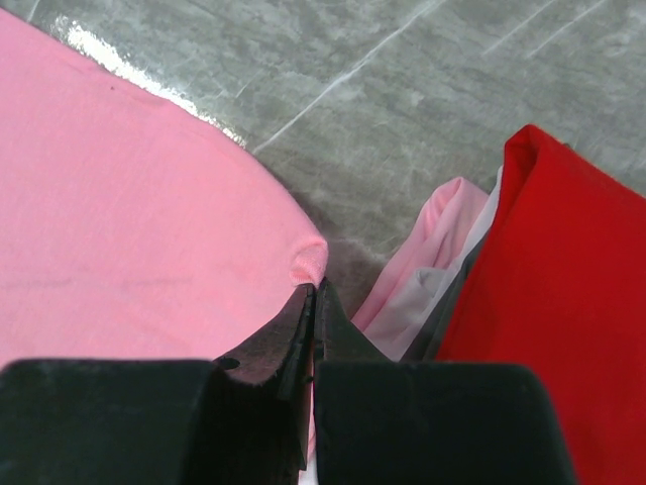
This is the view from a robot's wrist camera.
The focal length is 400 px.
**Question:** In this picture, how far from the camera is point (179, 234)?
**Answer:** Close to 22.7 cm.

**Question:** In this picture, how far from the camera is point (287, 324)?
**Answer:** Close to 9.9 cm.

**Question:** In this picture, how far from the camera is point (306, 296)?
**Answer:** Close to 12.3 cm.

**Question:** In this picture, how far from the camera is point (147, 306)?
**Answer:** Close to 23.1 cm.

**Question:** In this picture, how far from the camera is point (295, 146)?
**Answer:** Close to 23.0 cm.

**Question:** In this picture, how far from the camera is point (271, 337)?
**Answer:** Close to 9.0 cm.

